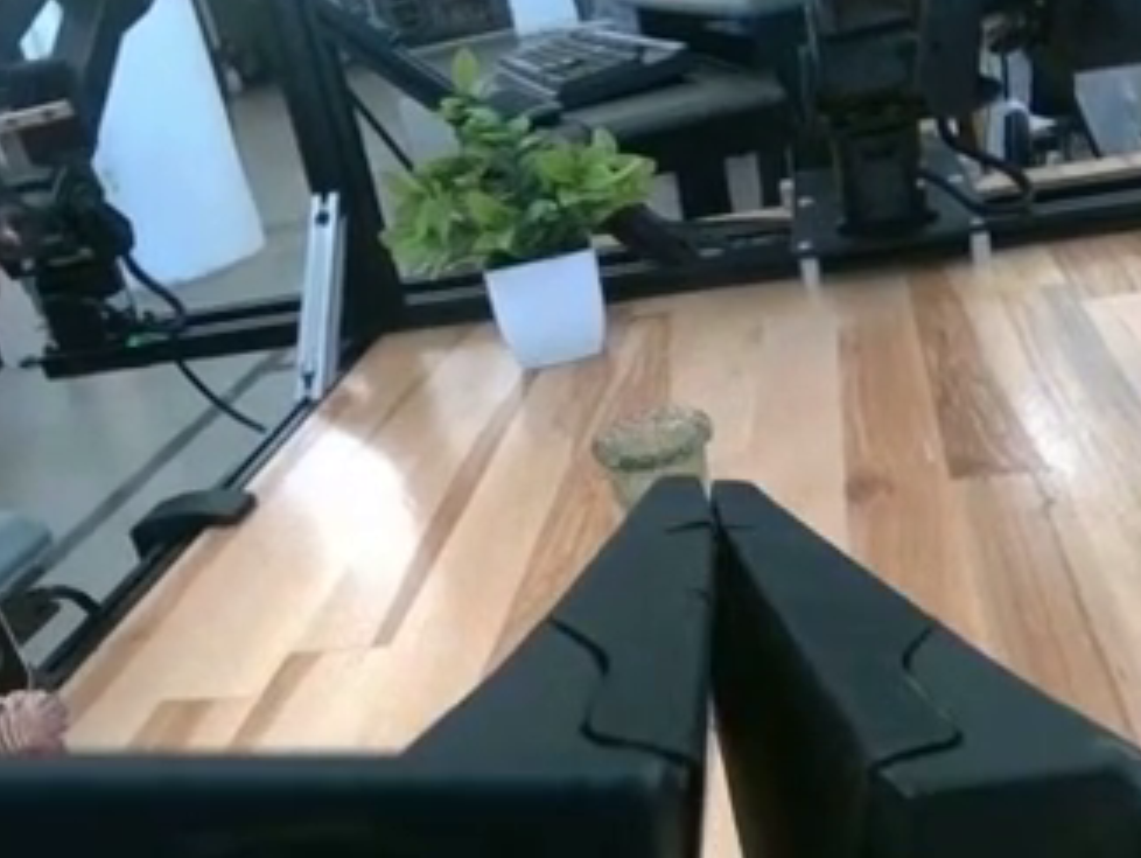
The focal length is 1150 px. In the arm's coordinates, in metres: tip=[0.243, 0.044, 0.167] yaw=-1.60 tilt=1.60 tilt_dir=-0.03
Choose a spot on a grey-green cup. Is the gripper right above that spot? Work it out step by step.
Grey-green cup: at (652, 439)
Going straight down, the gripper lands: below the picture
Gap right in the picture ≈ -0.015 m
Gap up in the picture ≈ 0.231 m
Picture right, in the arm's axes = (cos(yaw), sin(yaw)) = (cos(-1.60), sin(-1.60)) = (-0.029, -1.000)
Picture up, in the arm's axes = (-sin(yaw), cos(yaw)) = (1.000, -0.029)
Move = gap right · picture right + gap up · picture up = -0.015 · (-0.029, -1.000) + 0.231 · (1.000, -0.029) = (0.231, 0.008) m
New position = tip + move = (0.243, 0.044) + (0.231, 0.008) = (0.474, 0.052) m
Distance to move = √(0.231² + 0.008²) = 0.231 m
Lined up (within 0.02 m)? 0.231 ≥ 0.02, so no
